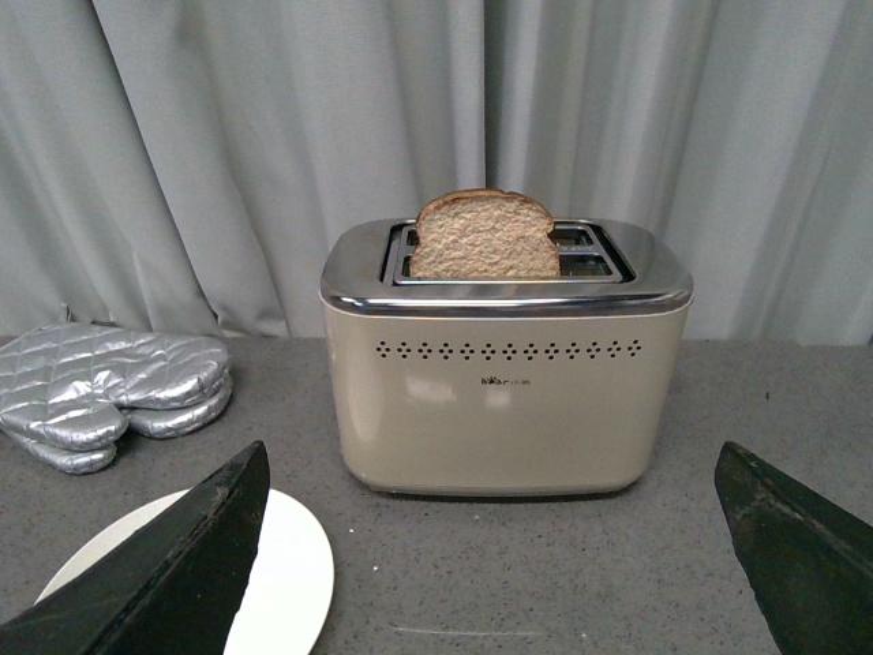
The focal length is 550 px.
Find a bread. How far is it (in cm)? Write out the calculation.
Pixel: (478, 232)
Edge pixels: (418, 234), (547, 234)
Size in pixels = 547 - 418 = 129 px
Actual size ≈ 8.7 cm
Depth = focal length × actual size / size in pixels = 550 × 8.7 / 129 = 37.1 cm
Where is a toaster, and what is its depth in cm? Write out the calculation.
Pixel: (480, 388)
Edge pixels: (330, 357), (675, 357)
Size in pixels = 675 - 330 = 345 px
Actual size ≈ 23.0 cm
Depth = focal length × actual size / size in pixels = 550 × 23.0 / 345 = 36.7 cm
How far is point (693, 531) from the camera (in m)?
0.403
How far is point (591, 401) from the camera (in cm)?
36.4
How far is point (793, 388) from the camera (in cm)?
55.4
